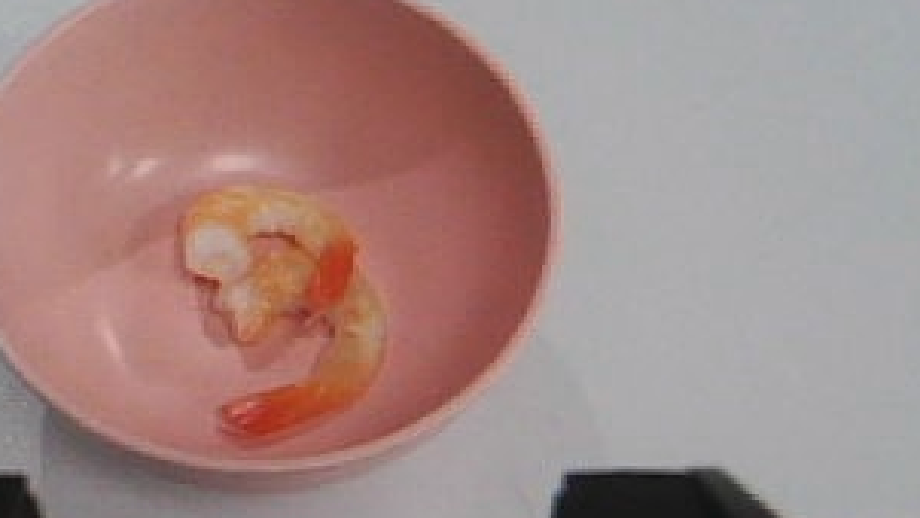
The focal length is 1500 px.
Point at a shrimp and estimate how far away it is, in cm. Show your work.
Position in the image: (342, 376)
Endpoints: (257, 436), (383, 308)
Size in the image = √((383 - 257)² + (436 - 308)²) = 180 px
Actual size ≈ 4.3 cm
Depth = focal length × actual size / size in the image = 1500 × 4.3 / 180 = 35.8 cm
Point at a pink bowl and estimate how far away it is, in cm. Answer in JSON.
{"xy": [193, 80], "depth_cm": 37.9}
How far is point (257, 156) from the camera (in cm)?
38.7
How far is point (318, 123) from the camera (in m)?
0.383
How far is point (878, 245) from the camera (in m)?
0.400
